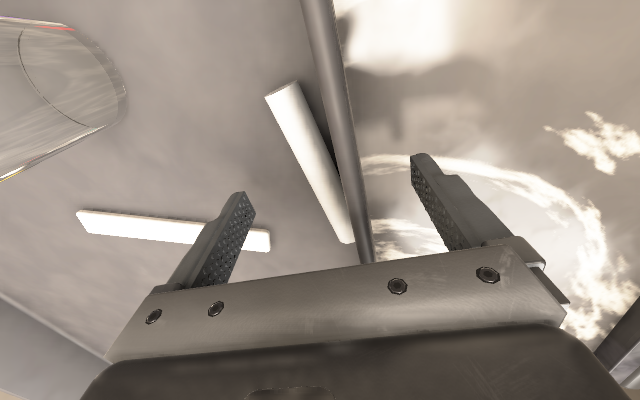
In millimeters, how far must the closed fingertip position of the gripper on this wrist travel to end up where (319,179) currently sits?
9

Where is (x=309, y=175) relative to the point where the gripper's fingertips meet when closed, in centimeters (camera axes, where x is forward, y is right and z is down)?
(0.7, -1.1, -0.8)

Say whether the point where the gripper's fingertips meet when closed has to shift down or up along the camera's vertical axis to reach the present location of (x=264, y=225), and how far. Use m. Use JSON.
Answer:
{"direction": "down", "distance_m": 0.032}

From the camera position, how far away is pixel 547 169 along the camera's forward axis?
0.175 meters

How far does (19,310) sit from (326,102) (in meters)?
0.548

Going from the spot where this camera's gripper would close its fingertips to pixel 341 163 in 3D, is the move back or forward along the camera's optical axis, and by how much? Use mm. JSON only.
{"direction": "back", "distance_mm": 67}

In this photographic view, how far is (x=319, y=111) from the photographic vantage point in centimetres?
15.6

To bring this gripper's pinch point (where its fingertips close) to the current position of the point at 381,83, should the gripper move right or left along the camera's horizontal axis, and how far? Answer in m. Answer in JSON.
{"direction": "right", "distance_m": 0.035}

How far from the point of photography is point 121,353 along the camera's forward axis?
0.210ft

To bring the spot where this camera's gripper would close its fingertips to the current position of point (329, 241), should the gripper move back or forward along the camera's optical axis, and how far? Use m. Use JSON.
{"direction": "forward", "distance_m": 0.069}

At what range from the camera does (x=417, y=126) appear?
0.165 meters

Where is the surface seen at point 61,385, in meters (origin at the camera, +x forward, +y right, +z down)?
(0.377, -0.407, 0.292)

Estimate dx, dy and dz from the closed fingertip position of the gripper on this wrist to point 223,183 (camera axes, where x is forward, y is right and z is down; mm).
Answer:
(41, -83, -5)

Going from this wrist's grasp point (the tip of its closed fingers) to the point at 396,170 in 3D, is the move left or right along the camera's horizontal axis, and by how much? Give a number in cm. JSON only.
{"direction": "right", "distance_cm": 5.5}

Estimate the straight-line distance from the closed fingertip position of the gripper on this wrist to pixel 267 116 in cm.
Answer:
6.2

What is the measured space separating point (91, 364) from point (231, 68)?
573 millimetres

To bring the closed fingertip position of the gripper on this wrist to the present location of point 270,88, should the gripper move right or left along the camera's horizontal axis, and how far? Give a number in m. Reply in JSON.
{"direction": "left", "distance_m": 0.035}

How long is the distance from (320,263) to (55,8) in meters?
0.253

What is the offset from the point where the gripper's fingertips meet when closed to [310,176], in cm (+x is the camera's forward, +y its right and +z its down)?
(0.7, -1.0, -0.8)

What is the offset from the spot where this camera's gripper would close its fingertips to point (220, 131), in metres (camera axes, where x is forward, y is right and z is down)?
(0.016, -0.075, -0.040)
